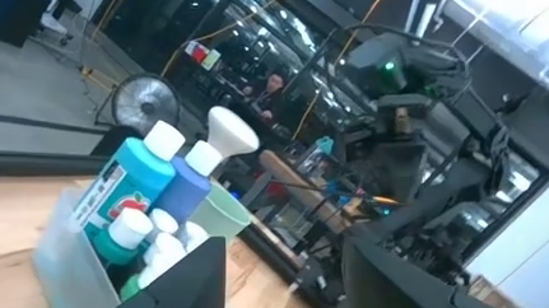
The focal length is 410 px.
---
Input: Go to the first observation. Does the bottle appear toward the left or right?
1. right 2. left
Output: 2.
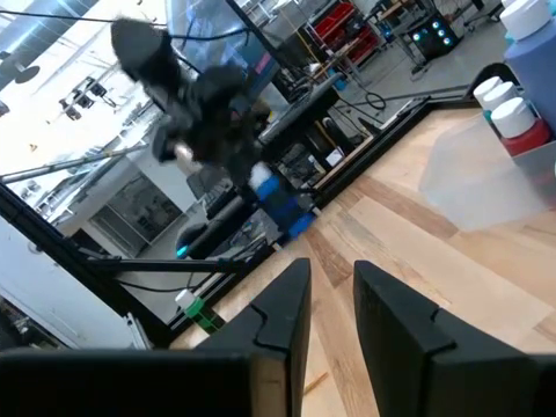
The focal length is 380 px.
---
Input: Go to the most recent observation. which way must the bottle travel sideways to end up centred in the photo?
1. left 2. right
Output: 1.
